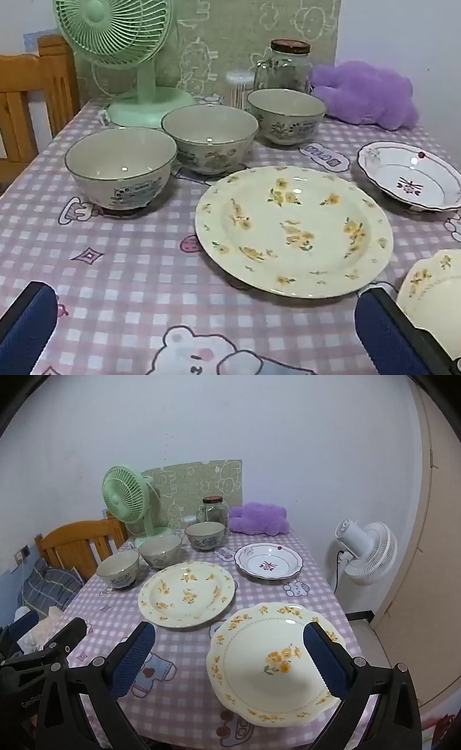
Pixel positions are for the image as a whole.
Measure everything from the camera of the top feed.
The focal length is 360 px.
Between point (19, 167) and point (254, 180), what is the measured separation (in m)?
0.711

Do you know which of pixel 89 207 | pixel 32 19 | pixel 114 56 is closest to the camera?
pixel 89 207

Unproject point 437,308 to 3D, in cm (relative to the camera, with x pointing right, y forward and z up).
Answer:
(20.2, 29.2, -11.6)

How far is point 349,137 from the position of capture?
0.615 m

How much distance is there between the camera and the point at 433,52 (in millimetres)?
672

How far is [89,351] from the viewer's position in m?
0.252

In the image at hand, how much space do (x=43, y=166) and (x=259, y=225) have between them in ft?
1.065

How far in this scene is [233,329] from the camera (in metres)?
0.286

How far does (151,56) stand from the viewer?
1.699 feet

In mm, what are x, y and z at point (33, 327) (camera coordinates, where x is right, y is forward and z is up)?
(-56, 86, -40)

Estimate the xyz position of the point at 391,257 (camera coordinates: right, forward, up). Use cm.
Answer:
(18.0, 36.6, -7.7)

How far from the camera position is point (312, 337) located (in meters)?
0.281

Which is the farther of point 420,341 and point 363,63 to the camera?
point 363,63

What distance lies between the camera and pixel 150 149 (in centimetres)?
42.5

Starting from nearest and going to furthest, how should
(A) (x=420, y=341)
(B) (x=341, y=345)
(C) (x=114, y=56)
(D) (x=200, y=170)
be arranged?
(A) (x=420, y=341)
(B) (x=341, y=345)
(D) (x=200, y=170)
(C) (x=114, y=56)

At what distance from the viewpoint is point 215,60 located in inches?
27.91

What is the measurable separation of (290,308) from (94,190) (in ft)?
0.731

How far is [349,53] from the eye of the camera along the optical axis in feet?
2.264

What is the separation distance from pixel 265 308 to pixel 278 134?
29.2 cm

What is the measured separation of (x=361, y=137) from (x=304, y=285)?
0.417 metres

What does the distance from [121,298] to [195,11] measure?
1.868ft

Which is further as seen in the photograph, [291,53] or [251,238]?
[291,53]

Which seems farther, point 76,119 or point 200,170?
point 76,119
